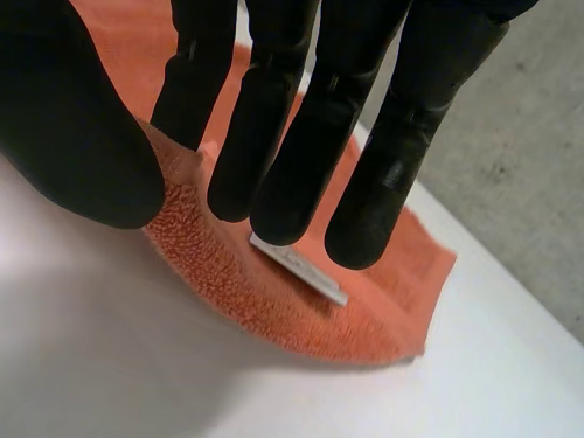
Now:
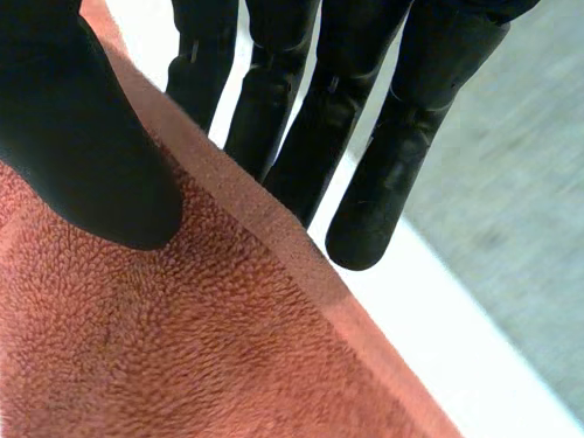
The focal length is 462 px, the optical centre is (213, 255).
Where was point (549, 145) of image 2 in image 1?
[558, 62]
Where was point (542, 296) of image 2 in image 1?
[554, 228]
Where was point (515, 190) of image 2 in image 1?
[521, 117]
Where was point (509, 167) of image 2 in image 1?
[514, 92]
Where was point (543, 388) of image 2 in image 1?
[561, 327]
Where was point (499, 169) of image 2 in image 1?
[502, 96]
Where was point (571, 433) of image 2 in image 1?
out of view
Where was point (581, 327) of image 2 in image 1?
out of view
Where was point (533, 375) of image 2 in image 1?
[549, 314]
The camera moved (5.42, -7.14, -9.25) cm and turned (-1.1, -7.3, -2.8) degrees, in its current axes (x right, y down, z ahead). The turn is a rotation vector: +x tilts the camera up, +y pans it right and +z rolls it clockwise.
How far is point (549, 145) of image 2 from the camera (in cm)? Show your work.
In image 1: (558, 62)
Lens distortion: small
With the camera's turn undone = (558, 62) rotated by (1.1, 7.3, 2.8) degrees = (675, 49)
Shift in x = 675 - 549 = 126 px
Pixels from centre = 675 - 213 = 462 px
Depth = (focal length * move right - pixels from centre * move ahead) / shift = (462 * 5.42 - 462 * (-9.25)) / 126 = (2504.04 - (-4273.5)) / 126 = 6777.54 / 126 = 53.8 cm
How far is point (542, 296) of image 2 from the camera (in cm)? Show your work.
In image 1: (554, 228)
Lens distortion: small
With the camera's turn undone = (554, 228) rotated by (1.1, 7.3, 2.8) degrees = (657, 236)
Shift in x = 657 - 542 = 115 px
Pixels from centre = 657 - 213 = 444 px
Depth = (focal length * move right - pixels from centre * move ahead) / shift = (462 * 5.42 - 444 * (-9.25)) / 115 = (2504.04 - (-4107)) / 115 = 6611.04 / 115 = 57.5 cm
